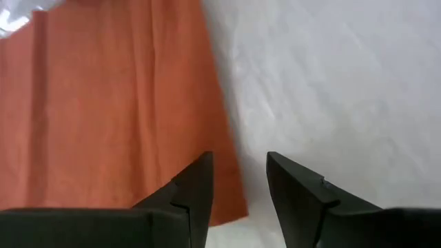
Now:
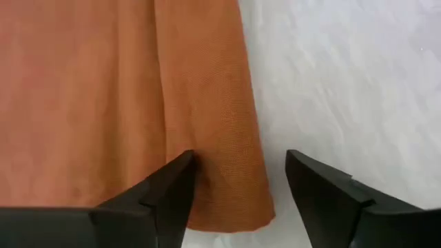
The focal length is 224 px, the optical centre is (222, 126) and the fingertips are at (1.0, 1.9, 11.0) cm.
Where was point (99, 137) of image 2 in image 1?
[128, 160]
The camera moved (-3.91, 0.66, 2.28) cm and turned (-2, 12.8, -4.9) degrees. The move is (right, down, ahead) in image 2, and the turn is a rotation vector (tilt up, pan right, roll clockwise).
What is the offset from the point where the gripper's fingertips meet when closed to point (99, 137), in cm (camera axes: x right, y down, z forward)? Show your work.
Same point in image 1: (128, 160)
Lens distortion: small
With the camera's turn undone = (128, 160) rotated by (2, -12.8, 4.9) degrees = (60, 145)
Shift in x = 60 - 99 = -39 px
Pixels from centre = 60 - 222 = -162 px
Depth = (focal length * move right - pixels from centre * move ahead) / shift = (224 * (-3.91) - (-162) * 2.28) / (-39) = (-875.84 - (-369.36)) / (-39) = -506.48 / (-39) = 13.0 cm
Right of the camera = (x - centre x) * depth / focal length = (99 - 222) * 13.0 / 224 = -7.1 cm
Down from the camera = (y - centre y) * depth / focal length = (137 - 126) * 13.0 / 224 = 0.6 cm
Offset = (right, down, depth) - fingertips = (-7.1, 0.6, 13.0) - (1.0, 1.9, 11.0) = (-8.1, -1.3, 2.0) cm
Between the fingers? no
